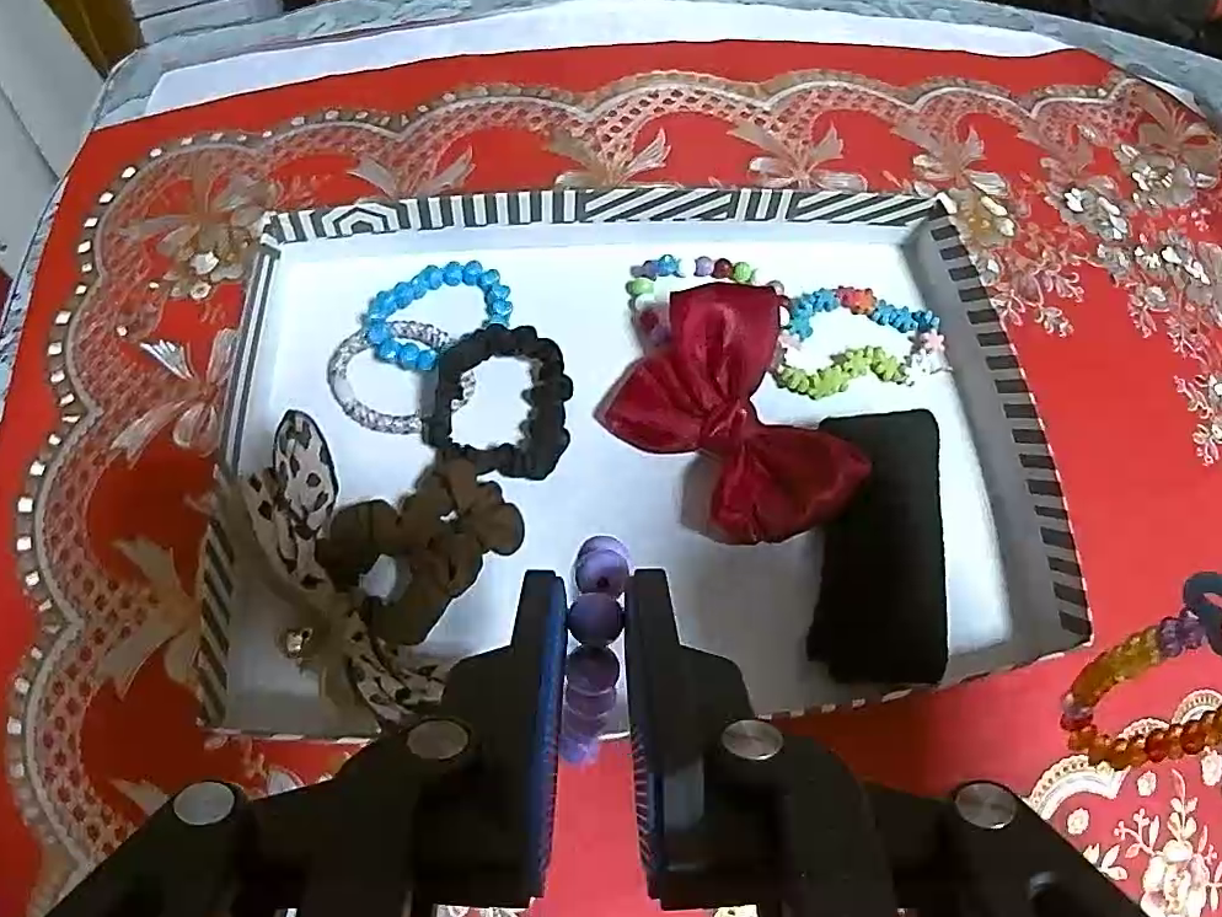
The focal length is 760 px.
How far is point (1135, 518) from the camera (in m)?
0.304
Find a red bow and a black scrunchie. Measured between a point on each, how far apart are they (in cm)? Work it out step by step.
Red bow: pixel (690, 397), depth ~ 30.4 cm
Black scrunchie: pixel (546, 435), depth ~ 30.1 cm
Offset in the image plane ~ 6.0 cm
Depth offset = 30.4 - 30.1 = 0.3 cm
Distance = sqrt(offset in the image plane**2 + depth offset**2) = sqrt(6.0**2 + 0.3**2) = 6.0 cm
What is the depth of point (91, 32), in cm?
81.0
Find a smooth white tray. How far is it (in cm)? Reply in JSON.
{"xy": [559, 247], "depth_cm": 35.6}
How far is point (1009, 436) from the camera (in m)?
0.299
